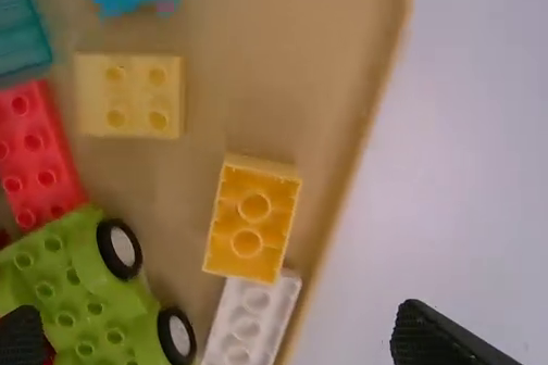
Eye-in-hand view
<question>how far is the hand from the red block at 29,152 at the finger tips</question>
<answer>12.7 cm</answer>
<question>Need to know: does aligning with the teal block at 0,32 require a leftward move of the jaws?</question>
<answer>Yes</answer>
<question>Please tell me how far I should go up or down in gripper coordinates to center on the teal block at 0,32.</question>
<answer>Up: 5.0 cm</answer>
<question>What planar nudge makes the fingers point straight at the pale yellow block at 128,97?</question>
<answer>Left: 3.5 cm / up: 2.6 cm</answer>
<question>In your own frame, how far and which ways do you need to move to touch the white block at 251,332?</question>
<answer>Right: 1.5 cm / down: 8.0 cm / forward: 7.3 cm</answer>
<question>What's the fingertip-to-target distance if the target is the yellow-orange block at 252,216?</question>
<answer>8.0 cm</answer>
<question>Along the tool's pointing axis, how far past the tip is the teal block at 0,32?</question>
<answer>10.2 cm</answer>
